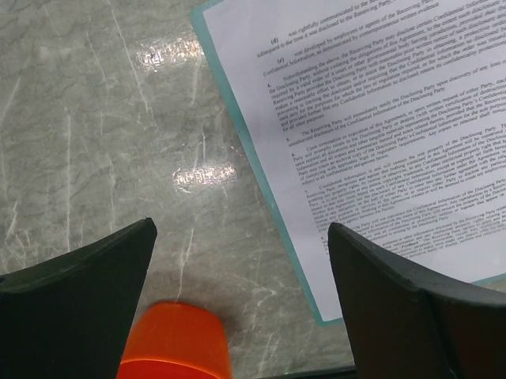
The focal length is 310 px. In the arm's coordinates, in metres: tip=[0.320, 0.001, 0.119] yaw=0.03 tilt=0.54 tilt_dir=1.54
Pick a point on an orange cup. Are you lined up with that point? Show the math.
Orange cup: at (178, 339)
Where the gripper would land: (241, 168)
Gap right in the image: about -0.051 m
Gap up in the image: about -0.131 m
Image right, in the arm's axes = (cos(yaw), sin(yaw)) = (cos(0.03), sin(0.03)) = (1.000, 0.030)
Image up, in the arm's axes = (-sin(yaw), cos(yaw)) = (-0.030, 1.000)
Move = gap right * image right + gap up * image up = -0.051 * (1.000, 0.030) + (-0.131) * (-0.030, 1.000) = (-0.047, -0.133) m
New position = tip + move = (0.320, 0.001) + (-0.047, -0.133) = (0.273, -0.132) m
Length of the move = sqrt((-0.047)^2 + (-0.133)^2) = 0.141 m
Lined up (within 0.02 m)? 0.141 >= 0.02, so no
